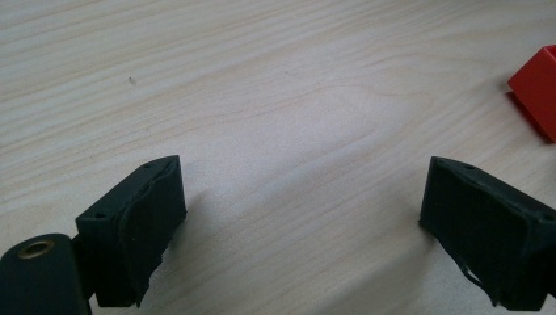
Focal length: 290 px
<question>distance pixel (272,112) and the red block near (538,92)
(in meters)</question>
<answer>0.105</answer>
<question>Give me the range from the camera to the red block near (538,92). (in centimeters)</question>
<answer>11.0</answer>
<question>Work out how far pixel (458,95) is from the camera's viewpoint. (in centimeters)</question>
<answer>12.5</answer>
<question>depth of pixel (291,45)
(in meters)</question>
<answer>0.140</answer>
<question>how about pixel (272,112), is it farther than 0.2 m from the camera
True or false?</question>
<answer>false</answer>
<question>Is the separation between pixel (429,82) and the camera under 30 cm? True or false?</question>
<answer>true</answer>
